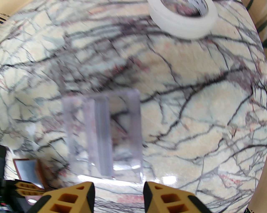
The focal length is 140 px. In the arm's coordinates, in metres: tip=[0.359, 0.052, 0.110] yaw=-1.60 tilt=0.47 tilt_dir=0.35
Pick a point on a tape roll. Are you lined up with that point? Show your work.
Tape roll: at (183, 20)
Going straight down, the gripper lands at: (136, 138)
Offset right in the image ≈ 0.072 m
Offset up in the image ≈ 0.165 m
Image right, in the arm's axes = (cos(yaw), sin(yaw)) = (cos(-1.60), sin(-1.60)) = (-0.029, -1.000)
Image up, in the arm's axes = (-sin(yaw), cos(yaw)) = (1.000, -0.029)
Move = offset right * image right + offset up * image up = 0.072 * (-0.029, -1.000) + 0.165 * (1.000, -0.029) = (0.163, -0.077) m
New position = tip + move = (0.359, 0.052) + (0.163, -0.077) = (0.522, -0.025) m
Distance to move = sqrt(0.163^2 + (-0.077)^2) = 0.180 m
Lined up (within 0.02 m)? 0.180 >= 0.02, so no
